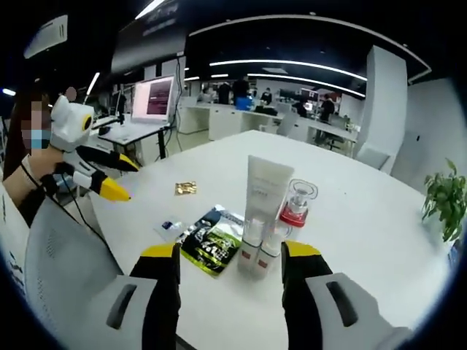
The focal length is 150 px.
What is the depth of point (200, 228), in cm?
31.8
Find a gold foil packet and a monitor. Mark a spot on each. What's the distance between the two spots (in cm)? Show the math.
Gold foil packet: at (184, 187), depth: about 45.6 cm
Monitor: at (153, 94), depth: about 63.4 cm
Gap in the image plane: about 51.4 cm
Depth gap = 63.4 - 45.6 = 17.8 cm
Distance = sqrt(gap in the image plane^2 + depth gap^2) = sqrt(51.4^2 + 17.8^2) = 54.4 cm
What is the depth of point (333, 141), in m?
2.762
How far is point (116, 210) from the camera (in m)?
0.332
